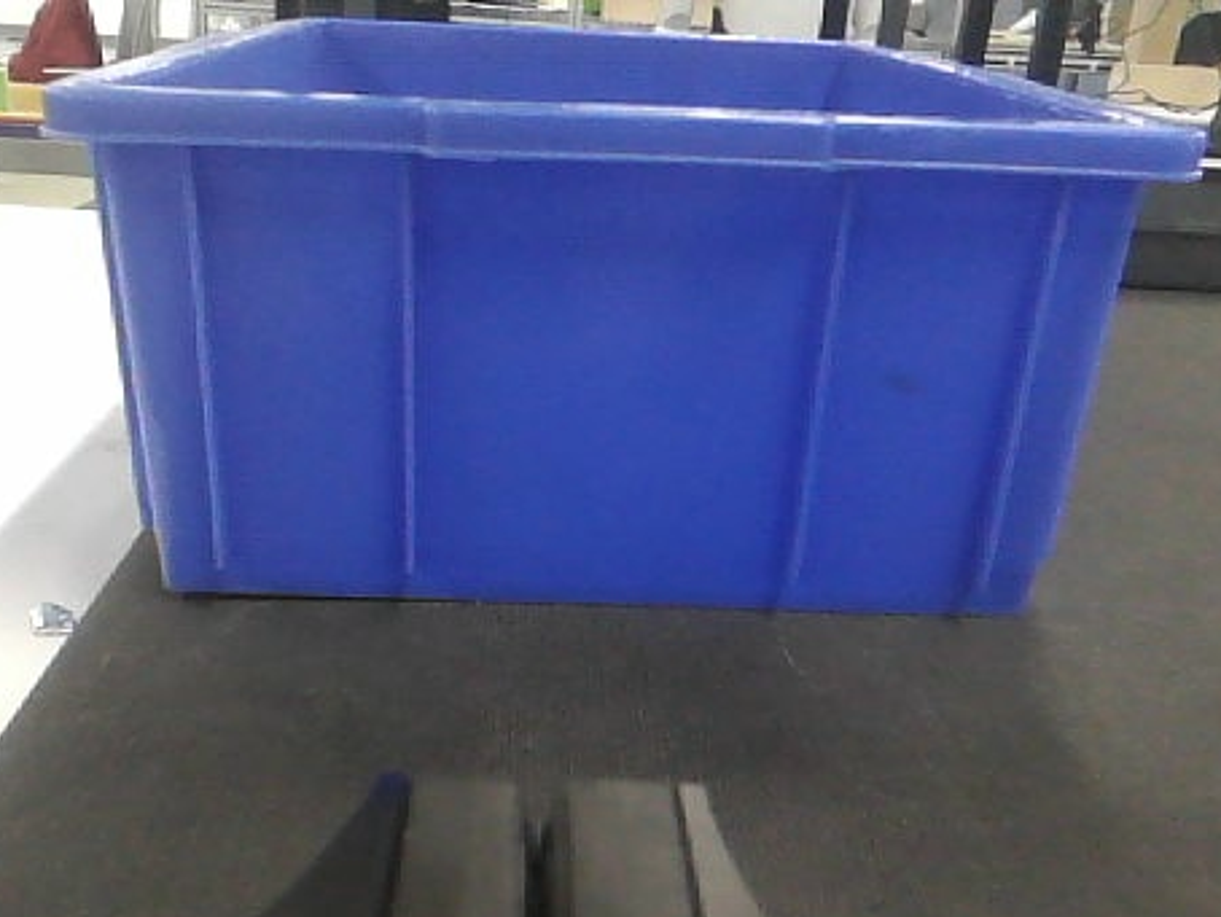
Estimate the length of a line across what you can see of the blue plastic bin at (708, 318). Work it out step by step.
Actual span: about 31.9 cm
Edge pixels: (116, 302), (1103, 329)
Apparent span = sqrt((1103 - 116)^2 + (329 - 302)^2) = 987 px
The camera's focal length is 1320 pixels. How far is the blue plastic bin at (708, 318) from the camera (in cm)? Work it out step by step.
Distance from the camera = focal length * actual span / apparent span = 1320 * 31.9 / 987 = 42.7 cm
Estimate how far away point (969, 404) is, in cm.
44.0
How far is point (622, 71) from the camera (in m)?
0.784
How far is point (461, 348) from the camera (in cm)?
42.7
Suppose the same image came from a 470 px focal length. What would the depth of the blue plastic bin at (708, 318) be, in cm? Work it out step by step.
Distance from the camera = focal length * actual span / apparent span = 470 * 31.9 / 987 = 15.2 cm
